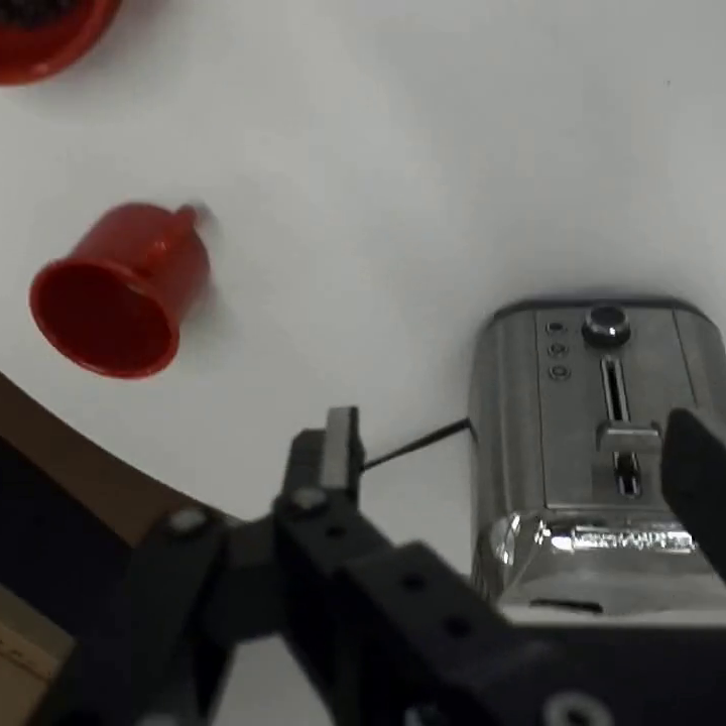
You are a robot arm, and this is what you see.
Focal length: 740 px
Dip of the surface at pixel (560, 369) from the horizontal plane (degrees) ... 81 degrees
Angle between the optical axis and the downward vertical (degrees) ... 41 degrees
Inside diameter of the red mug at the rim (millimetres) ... 81mm
